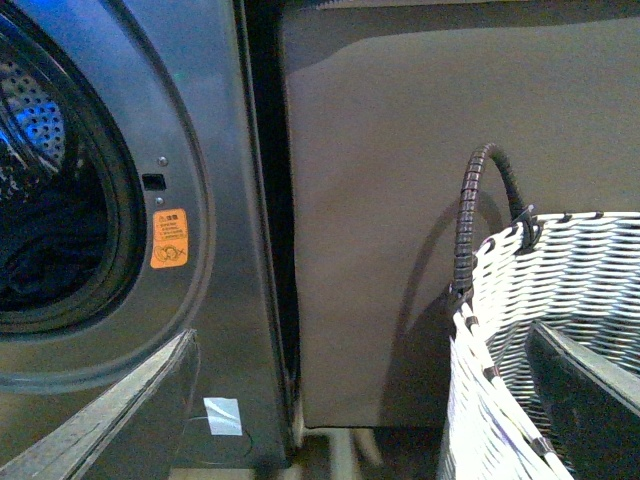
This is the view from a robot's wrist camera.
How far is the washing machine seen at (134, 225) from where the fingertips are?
32.5 cm
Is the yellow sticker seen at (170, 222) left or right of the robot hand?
left
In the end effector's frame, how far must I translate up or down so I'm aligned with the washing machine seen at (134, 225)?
down: 9.9 cm
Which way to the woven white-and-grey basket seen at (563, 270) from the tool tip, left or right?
right
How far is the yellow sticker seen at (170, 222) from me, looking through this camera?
36.4 cm
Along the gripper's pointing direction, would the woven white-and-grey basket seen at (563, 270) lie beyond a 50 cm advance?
no
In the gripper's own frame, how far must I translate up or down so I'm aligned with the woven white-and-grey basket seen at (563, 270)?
down: 14.6 cm
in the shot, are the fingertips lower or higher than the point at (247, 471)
higher
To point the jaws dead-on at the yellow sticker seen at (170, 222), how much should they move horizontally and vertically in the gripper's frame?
left: 14.6 cm; down: 9.5 cm
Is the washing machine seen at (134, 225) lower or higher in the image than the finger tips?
higher
